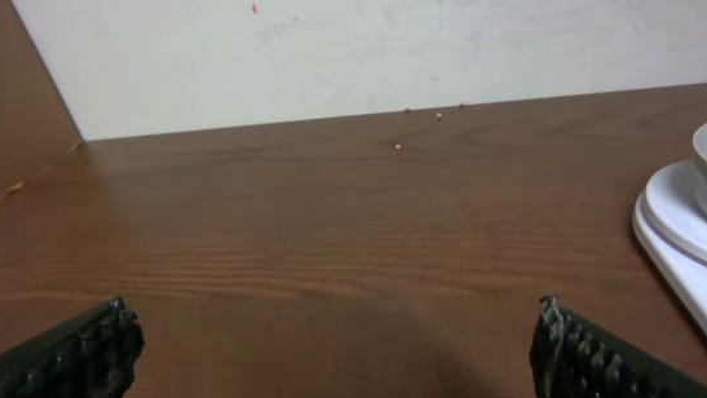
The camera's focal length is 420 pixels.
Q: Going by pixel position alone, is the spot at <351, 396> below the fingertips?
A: Yes.
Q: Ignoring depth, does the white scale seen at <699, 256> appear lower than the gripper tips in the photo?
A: No.
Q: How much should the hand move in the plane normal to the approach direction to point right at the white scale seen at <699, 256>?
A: Right: 23 cm, down: 9 cm.
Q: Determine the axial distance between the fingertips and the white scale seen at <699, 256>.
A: 14 cm.
